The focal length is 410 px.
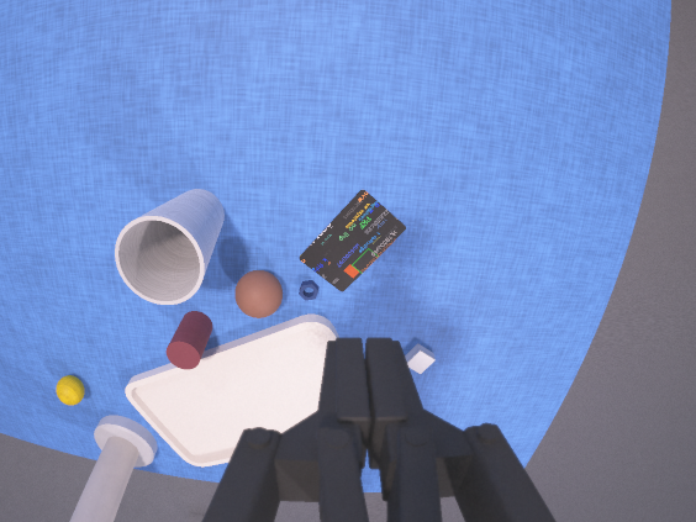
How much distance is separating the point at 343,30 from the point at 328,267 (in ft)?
0.673

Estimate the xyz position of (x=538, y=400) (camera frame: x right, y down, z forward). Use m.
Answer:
(0.247, 0.176, 0.463)

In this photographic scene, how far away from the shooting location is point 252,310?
0.335 m

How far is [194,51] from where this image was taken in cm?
28.1

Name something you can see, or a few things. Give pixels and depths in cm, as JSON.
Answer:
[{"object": "block", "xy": [420, 358], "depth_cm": 40.3}, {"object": "card", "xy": [352, 241], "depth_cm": 35.8}, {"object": "cylinder", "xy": [189, 341], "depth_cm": 33.9}, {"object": "cup", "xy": [167, 249], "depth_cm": 30.7}, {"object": "ball", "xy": [258, 294], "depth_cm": 33.1}, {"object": "nut", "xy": [305, 294], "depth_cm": 37.4}]

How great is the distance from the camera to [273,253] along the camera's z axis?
1.182 feet

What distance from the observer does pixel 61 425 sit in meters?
0.454

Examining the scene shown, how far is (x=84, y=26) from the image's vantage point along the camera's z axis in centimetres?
25.9

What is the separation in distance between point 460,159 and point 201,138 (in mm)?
219

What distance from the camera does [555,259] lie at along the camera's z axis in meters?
0.378

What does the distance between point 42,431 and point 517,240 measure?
2.289 ft

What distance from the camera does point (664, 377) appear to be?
142.0 centimetres

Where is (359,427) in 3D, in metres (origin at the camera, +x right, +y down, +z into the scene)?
(0.003, 0.034, 0.079)

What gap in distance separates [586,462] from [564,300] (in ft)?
6.024

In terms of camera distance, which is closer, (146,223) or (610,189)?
(146,223)

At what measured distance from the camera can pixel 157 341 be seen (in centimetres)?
39.5
